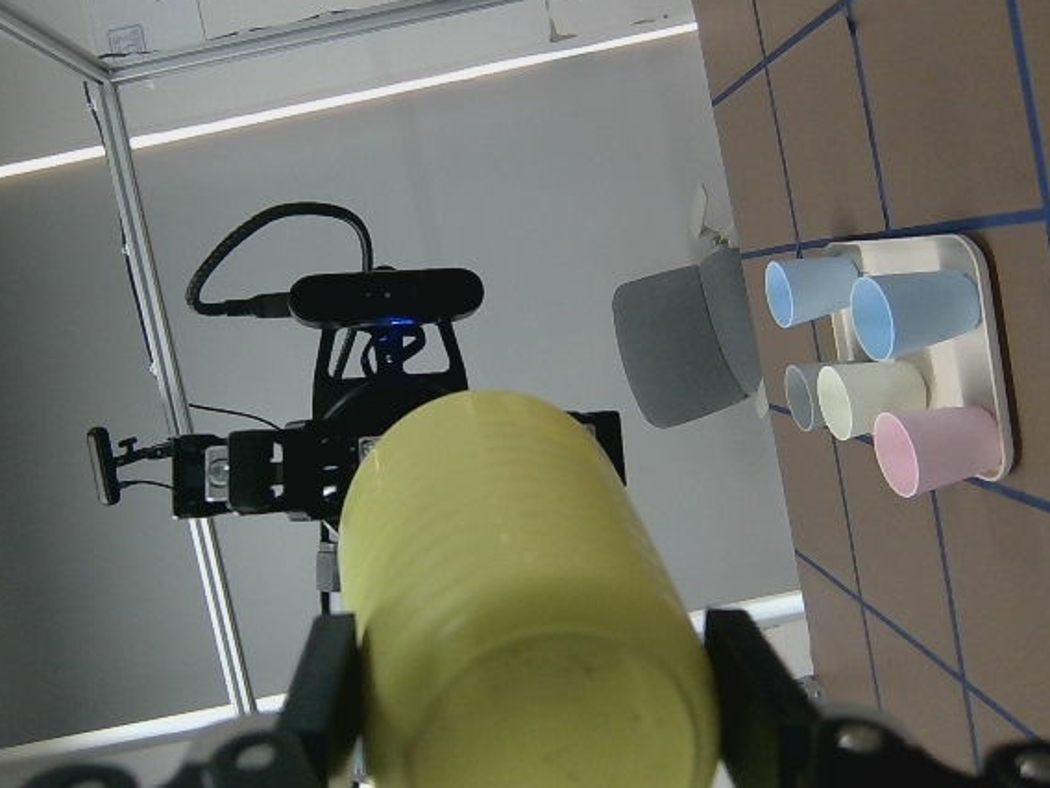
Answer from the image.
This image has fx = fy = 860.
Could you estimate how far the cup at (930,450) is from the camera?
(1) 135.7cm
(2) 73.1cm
2
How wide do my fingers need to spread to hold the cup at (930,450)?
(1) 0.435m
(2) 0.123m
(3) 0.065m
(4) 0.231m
3
